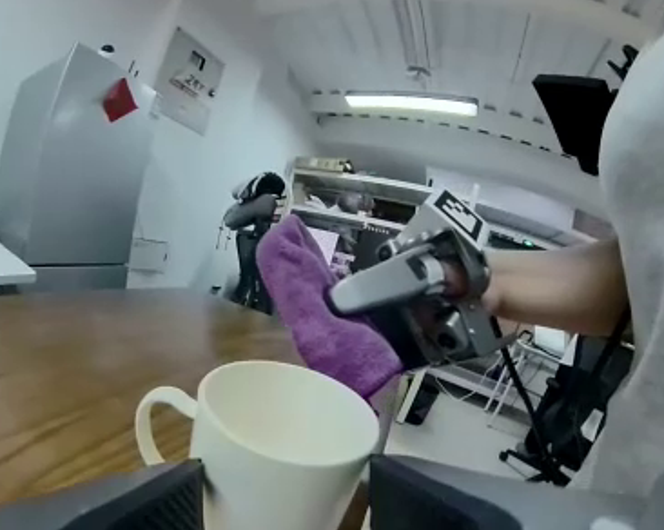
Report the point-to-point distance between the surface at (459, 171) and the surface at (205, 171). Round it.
It comes to 3.2 m.

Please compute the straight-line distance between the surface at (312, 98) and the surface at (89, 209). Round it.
The distance is about 3.4 m.

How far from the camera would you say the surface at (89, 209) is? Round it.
0.9 m, roughly.

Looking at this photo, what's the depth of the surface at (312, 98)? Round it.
3.6 m.

